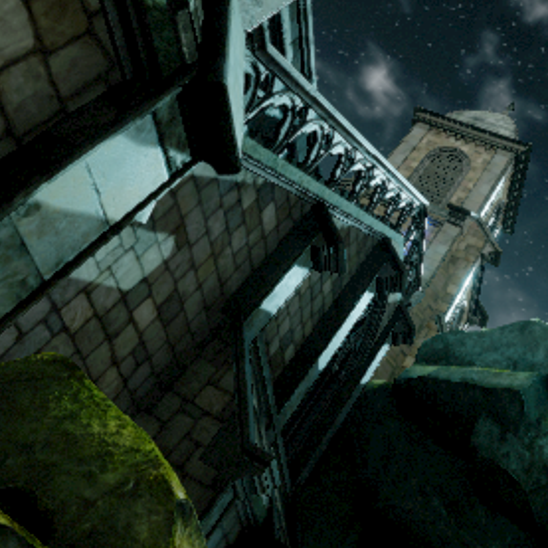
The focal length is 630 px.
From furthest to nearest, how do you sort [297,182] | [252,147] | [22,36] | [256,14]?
[297,182], [252,147], [256,14], [22,36]

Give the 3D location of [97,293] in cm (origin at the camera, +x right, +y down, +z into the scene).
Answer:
(-176, 13, 715)

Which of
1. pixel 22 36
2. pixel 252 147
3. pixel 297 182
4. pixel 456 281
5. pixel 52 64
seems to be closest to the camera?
pixel 22 36

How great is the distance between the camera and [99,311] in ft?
24.0

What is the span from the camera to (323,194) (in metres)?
10.2

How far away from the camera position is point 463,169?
2647 centimetres

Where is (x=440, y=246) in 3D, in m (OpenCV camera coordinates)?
(6.14, -1.05, 22.80)

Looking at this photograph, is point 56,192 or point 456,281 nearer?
point 56,192

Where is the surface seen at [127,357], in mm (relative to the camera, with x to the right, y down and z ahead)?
(-1620, 872, 8088)

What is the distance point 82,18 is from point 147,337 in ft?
16.6

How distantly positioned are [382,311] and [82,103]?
12.5 meters

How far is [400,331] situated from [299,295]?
553 centimetres

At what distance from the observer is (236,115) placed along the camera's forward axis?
14.5ft

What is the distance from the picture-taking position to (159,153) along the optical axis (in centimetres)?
424

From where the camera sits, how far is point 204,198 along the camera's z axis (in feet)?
26.0

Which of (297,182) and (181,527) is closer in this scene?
(181,527)

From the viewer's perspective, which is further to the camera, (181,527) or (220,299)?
(220,299)

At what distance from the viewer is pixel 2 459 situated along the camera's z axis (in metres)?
4.03

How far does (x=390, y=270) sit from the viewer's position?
13419 mm

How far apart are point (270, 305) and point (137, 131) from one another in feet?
19.4

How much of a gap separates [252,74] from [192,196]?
63.7 inches

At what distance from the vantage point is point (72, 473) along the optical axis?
13.0 feet

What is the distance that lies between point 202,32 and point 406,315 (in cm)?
1293
